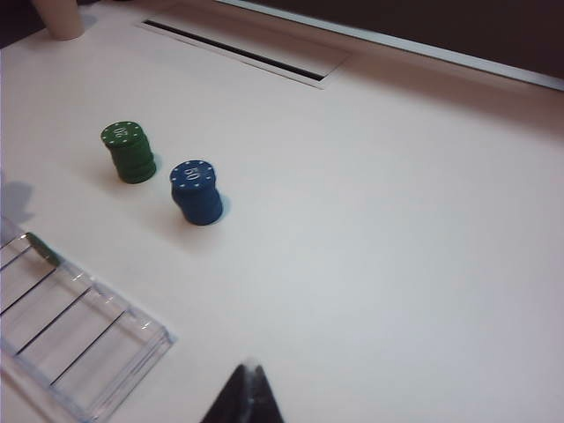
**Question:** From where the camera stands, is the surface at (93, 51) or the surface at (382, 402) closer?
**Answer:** The surface at (382, 402).

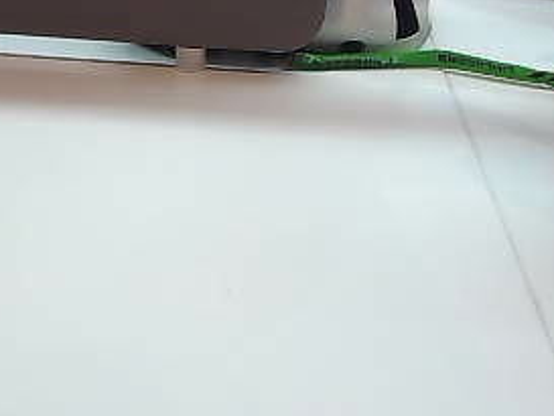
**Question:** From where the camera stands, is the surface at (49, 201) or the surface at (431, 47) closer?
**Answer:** The surface at (49, 201).

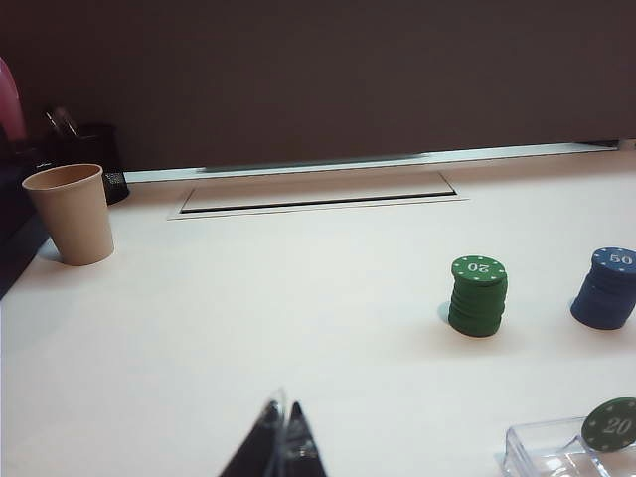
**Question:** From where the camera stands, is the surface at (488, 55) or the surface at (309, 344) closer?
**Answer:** The surface at (309, 344).

